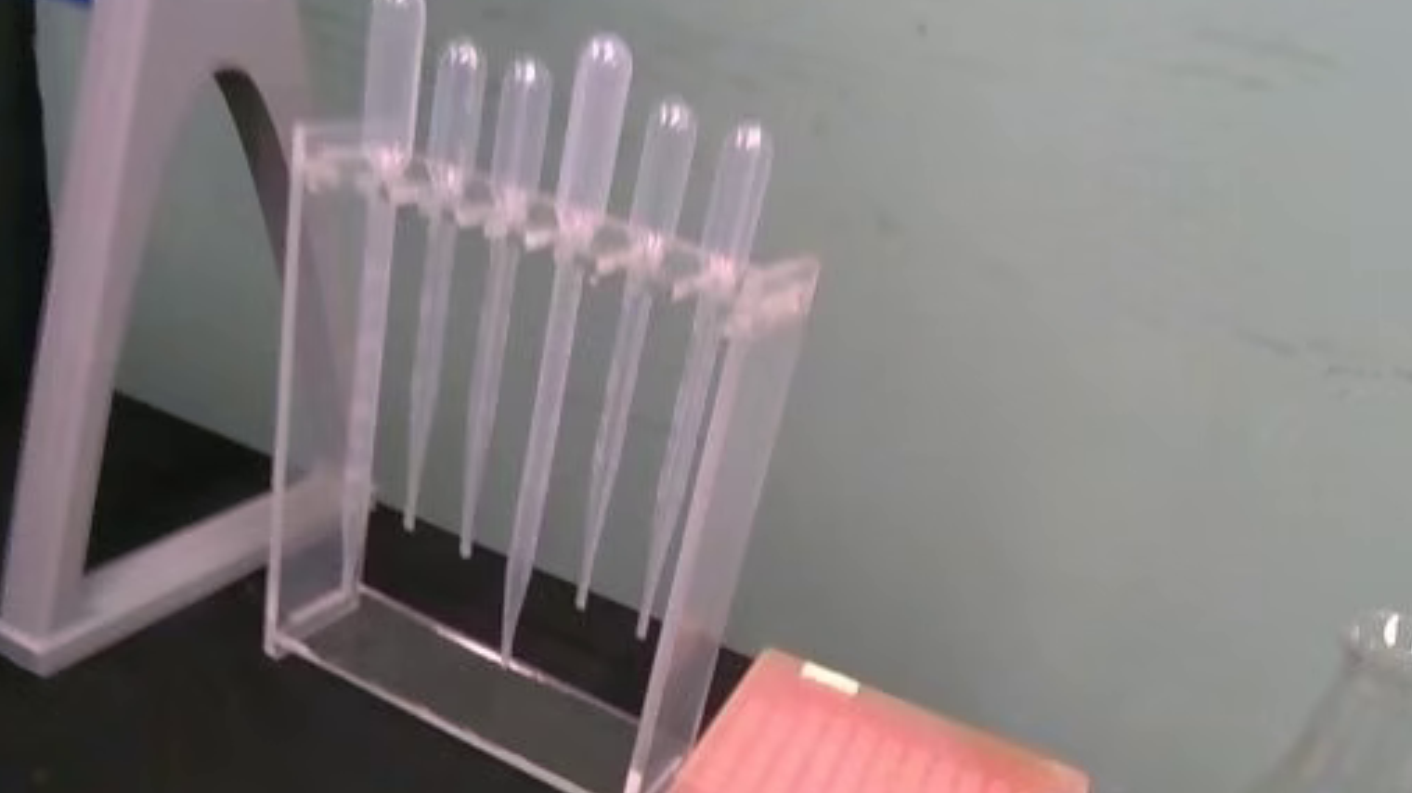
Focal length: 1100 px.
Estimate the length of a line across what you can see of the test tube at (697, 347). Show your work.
Real span ≈ 13.2 cm
Endpoints: (648, 546), (755, 122)
Apparent span = √((755 - 648)² + (546 - 122)²) = 437 px
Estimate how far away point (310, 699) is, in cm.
39.0
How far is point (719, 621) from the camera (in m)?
0.36
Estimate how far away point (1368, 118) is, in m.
0.57
